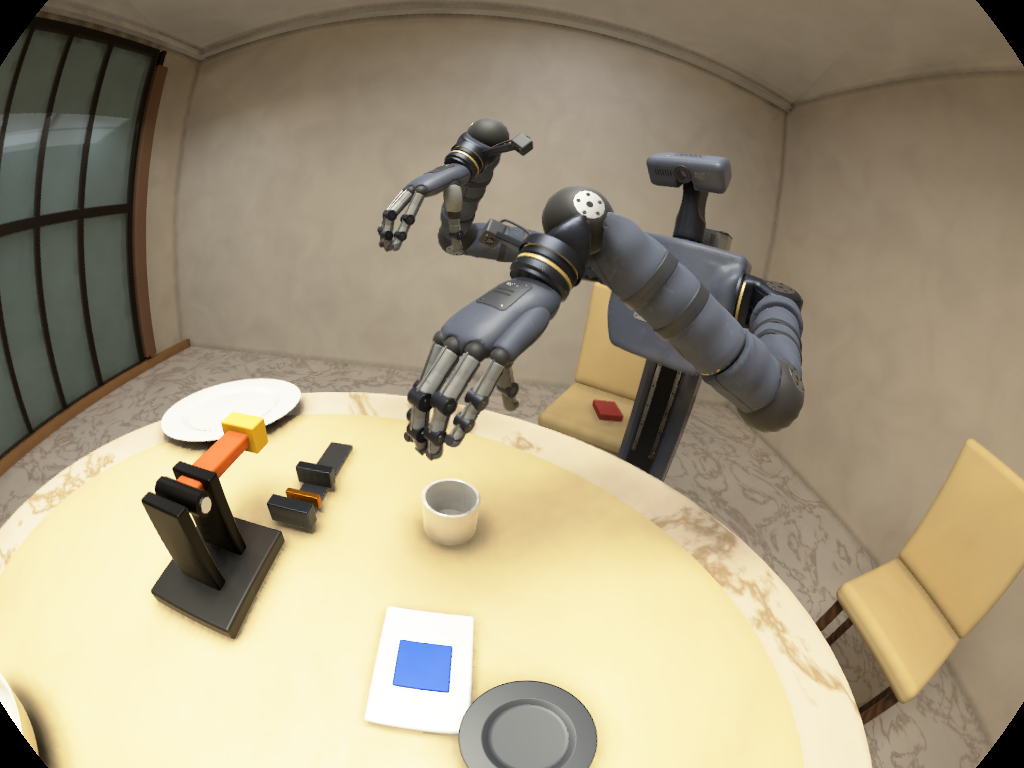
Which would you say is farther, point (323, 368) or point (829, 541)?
point (323, 368)

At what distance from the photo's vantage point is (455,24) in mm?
1740

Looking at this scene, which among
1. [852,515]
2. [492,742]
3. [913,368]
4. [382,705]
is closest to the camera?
[492,742]

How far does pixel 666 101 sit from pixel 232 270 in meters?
3.836

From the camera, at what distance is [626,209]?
2393 millimetres

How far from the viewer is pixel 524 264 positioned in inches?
11.82

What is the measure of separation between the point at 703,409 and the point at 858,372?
149.4cm

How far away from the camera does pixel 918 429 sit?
1076 mm

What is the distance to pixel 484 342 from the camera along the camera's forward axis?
0.271 meters

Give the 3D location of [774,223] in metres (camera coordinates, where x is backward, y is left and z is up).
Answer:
(-2.394, -2.311, 1.413)

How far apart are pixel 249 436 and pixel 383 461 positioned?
232 millimetres

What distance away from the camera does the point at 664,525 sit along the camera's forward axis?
1.641 feet

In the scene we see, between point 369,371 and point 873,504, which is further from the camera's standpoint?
point 369,371

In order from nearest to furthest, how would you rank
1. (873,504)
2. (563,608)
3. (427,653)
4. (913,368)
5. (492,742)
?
(492,742) → (427,653) → (563,608) → (913,368) → (873,504)

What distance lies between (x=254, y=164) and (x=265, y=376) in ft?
5.843

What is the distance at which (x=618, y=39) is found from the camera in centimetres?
180.5

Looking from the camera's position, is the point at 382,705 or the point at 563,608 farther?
the point at 563,608

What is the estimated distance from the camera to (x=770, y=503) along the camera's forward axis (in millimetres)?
1743

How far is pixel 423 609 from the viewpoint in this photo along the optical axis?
31.7 cm

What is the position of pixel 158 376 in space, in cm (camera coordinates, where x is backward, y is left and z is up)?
(-200.9, 295.2, 6.3)

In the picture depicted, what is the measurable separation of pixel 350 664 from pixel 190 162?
3.991 metres

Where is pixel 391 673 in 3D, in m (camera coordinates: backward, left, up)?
(-0.237, 0.107, -0.256)

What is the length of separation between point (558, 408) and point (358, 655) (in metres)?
1.229
